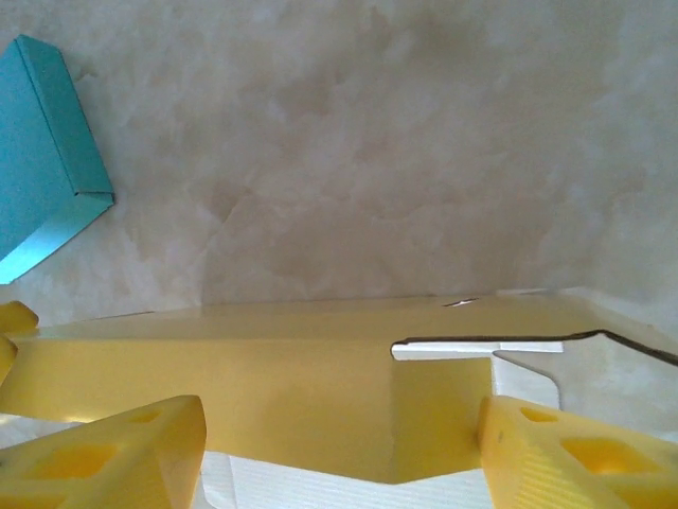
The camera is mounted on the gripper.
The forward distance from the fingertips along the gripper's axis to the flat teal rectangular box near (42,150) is 24.5 cm.
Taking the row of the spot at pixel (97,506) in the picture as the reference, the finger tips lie above it.
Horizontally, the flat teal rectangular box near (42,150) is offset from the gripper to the left.
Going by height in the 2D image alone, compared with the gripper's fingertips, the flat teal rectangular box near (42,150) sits higher.
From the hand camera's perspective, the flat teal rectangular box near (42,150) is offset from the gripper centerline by 1.2 cm up.
